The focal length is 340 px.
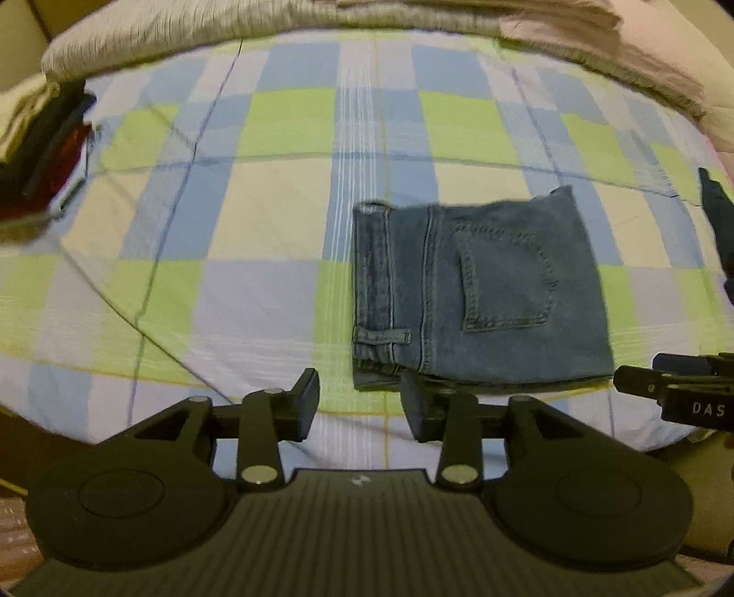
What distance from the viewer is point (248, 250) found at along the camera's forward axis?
40.2 centimetres

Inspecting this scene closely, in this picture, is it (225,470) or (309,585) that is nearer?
(309,585)

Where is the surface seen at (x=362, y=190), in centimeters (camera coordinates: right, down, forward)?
(0.2, -14.0, 44.1)

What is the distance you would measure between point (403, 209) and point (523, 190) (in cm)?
22.9

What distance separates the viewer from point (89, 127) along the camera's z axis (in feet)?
1.484

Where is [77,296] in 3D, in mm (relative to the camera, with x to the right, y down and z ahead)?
(-398, -1, 366)

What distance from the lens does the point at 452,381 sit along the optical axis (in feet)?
1.097

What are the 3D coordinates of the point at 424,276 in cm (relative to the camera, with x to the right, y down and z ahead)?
(6.3, -2.1, 34.5)

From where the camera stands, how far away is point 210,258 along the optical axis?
39.6 cm

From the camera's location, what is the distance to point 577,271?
1.245ft

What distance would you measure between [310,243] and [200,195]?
184mm

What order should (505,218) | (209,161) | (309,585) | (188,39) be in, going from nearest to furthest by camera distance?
(309,585)
(505,218)
(209,161)
(188,39)

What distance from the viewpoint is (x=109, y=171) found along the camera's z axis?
0.452 m

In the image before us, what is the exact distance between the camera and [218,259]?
0.397 meters

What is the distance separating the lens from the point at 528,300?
36.4 cm

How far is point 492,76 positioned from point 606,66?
15.99 inches

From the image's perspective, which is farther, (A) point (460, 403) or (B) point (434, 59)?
(B) point (434, 59)

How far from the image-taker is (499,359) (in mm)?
340

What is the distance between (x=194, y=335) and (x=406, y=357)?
0.771ft

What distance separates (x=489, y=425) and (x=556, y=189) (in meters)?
0.455

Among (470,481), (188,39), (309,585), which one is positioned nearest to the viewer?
(309,585)

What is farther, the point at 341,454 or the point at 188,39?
the point at 188,39

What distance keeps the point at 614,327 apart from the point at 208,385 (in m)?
0.508
